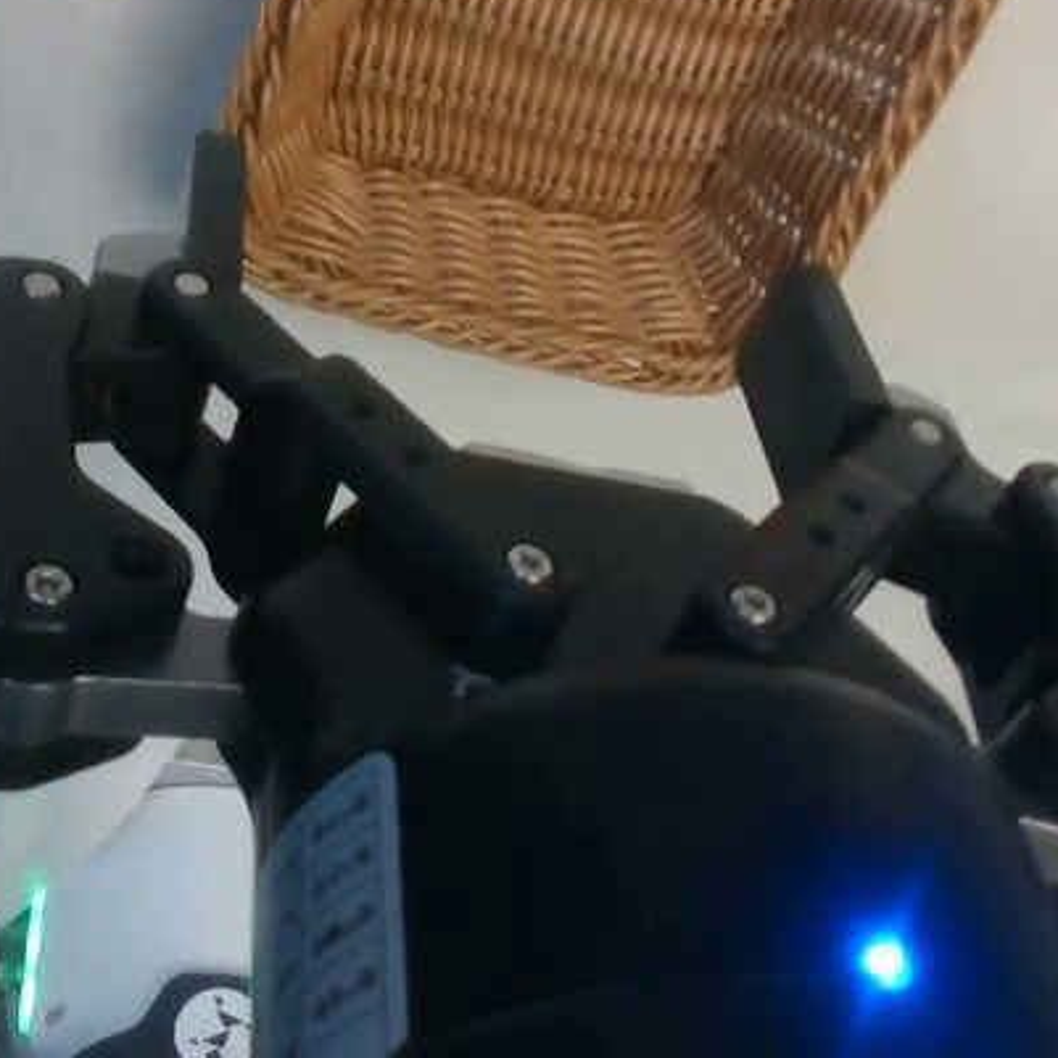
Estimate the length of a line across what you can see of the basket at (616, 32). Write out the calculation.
Actual size: about 19.8 cm
Edge pixels: (233, 92), (945, 92)
Apparent size = 945 - 233 = 712 px
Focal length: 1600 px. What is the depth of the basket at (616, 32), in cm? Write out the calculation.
Depth = focal length * actual size / apparent size = 1600 * 19.8 / 712 = 44.5 cm
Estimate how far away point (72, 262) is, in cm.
55.2
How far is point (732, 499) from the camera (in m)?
0.623
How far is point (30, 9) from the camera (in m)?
0.497
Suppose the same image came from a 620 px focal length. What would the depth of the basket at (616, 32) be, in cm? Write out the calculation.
Depth = focal length * actual size / apparent size = 620 * 19.8 / 712 = 17.2 cm
